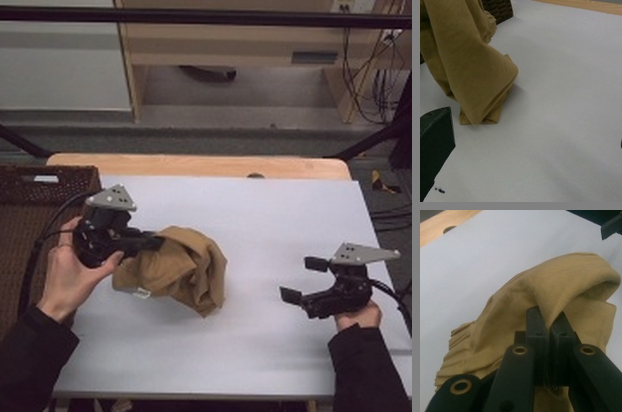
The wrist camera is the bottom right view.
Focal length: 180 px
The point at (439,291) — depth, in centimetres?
32.7cm

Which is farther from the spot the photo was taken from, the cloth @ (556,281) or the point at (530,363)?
the cloth @ (556,281)

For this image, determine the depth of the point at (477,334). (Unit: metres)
0.146m

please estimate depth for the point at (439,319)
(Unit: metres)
0.298m

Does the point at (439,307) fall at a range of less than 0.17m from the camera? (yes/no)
no

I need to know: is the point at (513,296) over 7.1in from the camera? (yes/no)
no

